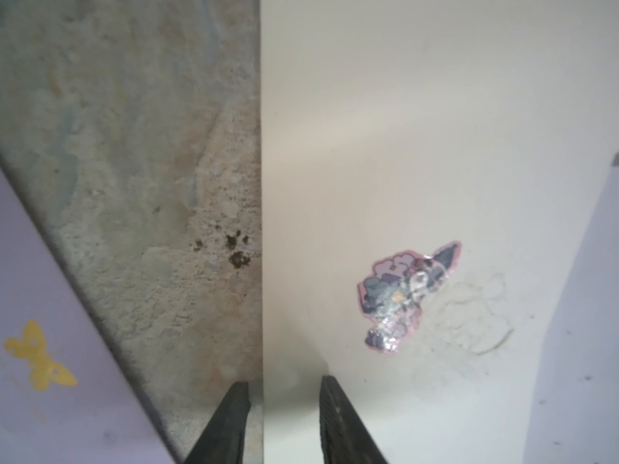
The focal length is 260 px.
Query: Relative to the camera, is the spot at pixel (219, 94) nearer than the spot at pixel (498, 419)? Reply YES or NO.
Result: YES.
Query: How far away does the spot at pixel (445, 417) sit from the point where this was shot in centimetres?
Result: 10 centimeters.
Query: Say how far the spot at pixel (445, 417) is from the spot at pixel (219, 94). In centimetres, please.
Result: 13 centimeters.
Query: distance from camera to the spot at pixel (158, 83) in centimetres?
Result: 7 centimeters.
Query: Tell me how far into the scene the spot at pixel (228, 410) sits, measured from the camera. In centimetres, please.
Result: 7 centimeters.
Query: Say the depth of the spot at pixel (93, 167). In centimetres, please.
Result: 7 centimeters.
Query: Along the viewing direction, how far away is the spot at pixel (142, 294) in centimetres?
Result: 8 centimeters.
